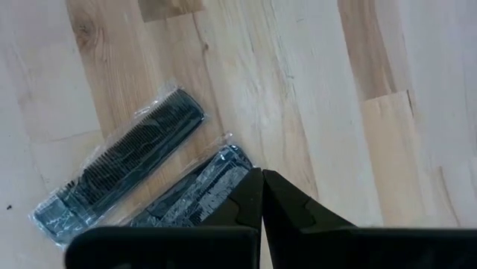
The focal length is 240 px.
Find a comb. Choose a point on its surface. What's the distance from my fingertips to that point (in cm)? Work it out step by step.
Where the fingertips would meet: pixel (262, 177), depth ≈ 10.9 cm
Comb: pixel (80, 202), depth ≈ 15.5 cm
Forward = object depth − fingertip depth = 15.5 − 10.9 = 4.6 cm
Right of the fingertips ≈ -11.3 cm
Down from the fingertips ≈ 2.5 cm
Distance = √(forward² + right² + down²) = √(4.6² + (-11.3)² + 2.5²) = 12.5 cm
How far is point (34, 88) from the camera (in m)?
0.151
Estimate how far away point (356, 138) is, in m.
0.174
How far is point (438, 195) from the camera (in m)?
0.182
